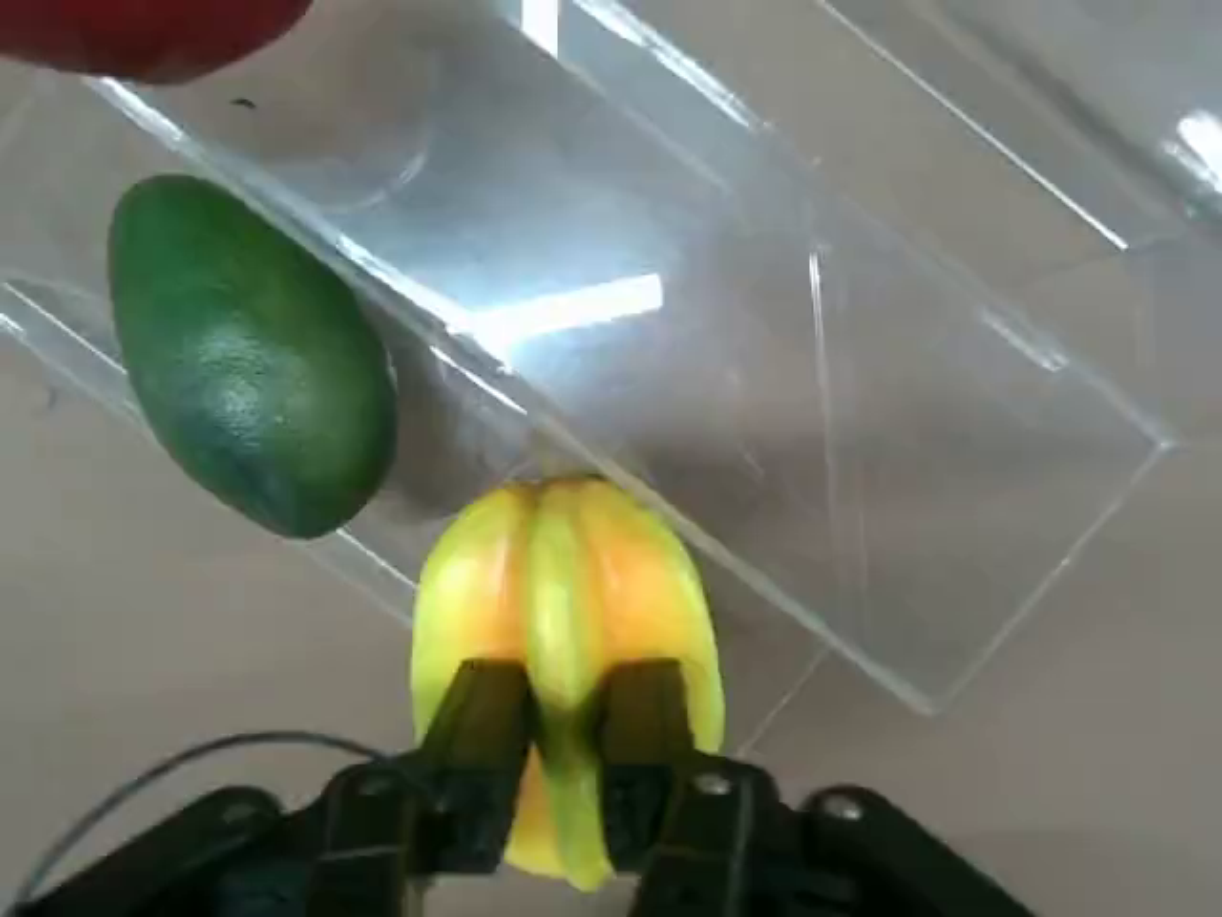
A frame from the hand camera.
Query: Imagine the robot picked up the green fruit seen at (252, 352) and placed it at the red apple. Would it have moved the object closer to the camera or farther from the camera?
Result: Closer.
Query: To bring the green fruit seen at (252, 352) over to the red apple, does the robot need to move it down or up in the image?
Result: Up.
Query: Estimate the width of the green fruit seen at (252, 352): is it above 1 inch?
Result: Yes.
